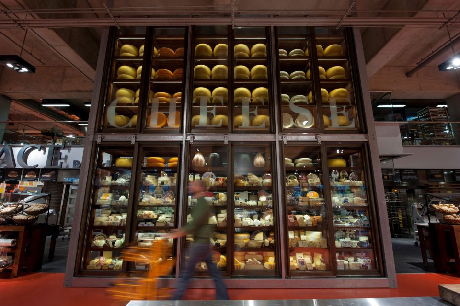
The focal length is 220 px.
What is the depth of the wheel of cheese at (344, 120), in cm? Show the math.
Opposite edges: (337, 121), (350, 121)
Physical size ≈ 27.3 cm
Size in the image = 350 − 337 = 13 px
Distance from the camera = focal length × physical size / size in the image = 220 × 27.3 / 13 = 462.0 cm
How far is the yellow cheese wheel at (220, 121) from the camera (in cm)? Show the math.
Opposite edges: (211, 121), (227, 121)
Physical size ≈ 36.4 cm
Size in the image = 227 − 211 = 16 px
Distance from the camera = focal length × physical size / size in the image = 220 × 36.4 / 16 = 500.5 cm
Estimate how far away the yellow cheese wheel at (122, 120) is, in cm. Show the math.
Opposite edges: (114, 120), (130, 120)
Physical size ≈ 33.5 cm
Size in the image = 130 − 114 = 16 px
Distance from the camera = focal length × physical size / size in the image = 220 × 33.5 / 16 = 460.6 cm
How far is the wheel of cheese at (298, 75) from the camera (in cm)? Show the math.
Opposite edges: (289, 75), (305, 74)
Physical size ≈ 37.9 cm
Size in the image = √((305 − 289)² + (75 − 74)²) = 16 px
Distance from the camera = focal length × physical size / size in the image = 220 × 37.9 / 16 = 521.1 cm
